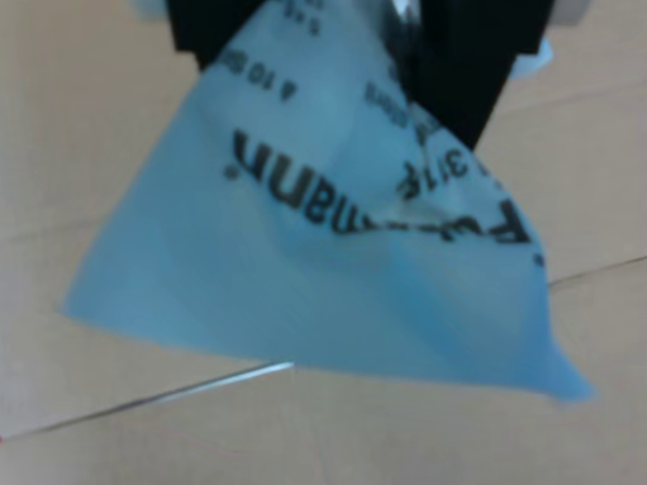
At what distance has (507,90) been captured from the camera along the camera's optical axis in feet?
1.019

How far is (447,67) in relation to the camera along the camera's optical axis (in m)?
0.097

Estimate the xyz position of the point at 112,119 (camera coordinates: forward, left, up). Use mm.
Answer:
(303, 82, 48)

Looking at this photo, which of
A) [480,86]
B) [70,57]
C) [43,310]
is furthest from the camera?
[70,57]

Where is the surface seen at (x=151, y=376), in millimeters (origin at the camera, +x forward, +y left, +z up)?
(246, 54, -42)

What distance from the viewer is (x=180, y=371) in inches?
9.70

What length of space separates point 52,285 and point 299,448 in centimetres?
10.1

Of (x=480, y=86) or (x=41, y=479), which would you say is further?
(x=41, y=479)

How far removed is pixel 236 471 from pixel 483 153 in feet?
0.479

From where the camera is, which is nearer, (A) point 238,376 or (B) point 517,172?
(A) point 238,376

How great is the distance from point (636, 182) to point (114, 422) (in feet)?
0.647

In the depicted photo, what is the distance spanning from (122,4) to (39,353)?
0.164 m

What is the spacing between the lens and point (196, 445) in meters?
0.234

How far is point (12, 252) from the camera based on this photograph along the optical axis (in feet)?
0.890

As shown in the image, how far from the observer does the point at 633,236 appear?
272 mm

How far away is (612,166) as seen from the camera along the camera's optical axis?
0.947ft

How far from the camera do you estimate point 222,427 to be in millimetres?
237

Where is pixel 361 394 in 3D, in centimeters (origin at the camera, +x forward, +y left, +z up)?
(24.2, -1.2, -4.7)

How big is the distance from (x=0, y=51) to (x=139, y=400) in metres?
0.169

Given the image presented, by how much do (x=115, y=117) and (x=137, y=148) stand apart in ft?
0.061

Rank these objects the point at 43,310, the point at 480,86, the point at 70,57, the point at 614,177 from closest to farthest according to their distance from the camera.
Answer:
the point at 480,86
the point at 43,310
the point at 614,177
the point at 70,57

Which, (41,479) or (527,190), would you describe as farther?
(527,190)

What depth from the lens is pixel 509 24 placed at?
3.70 inches
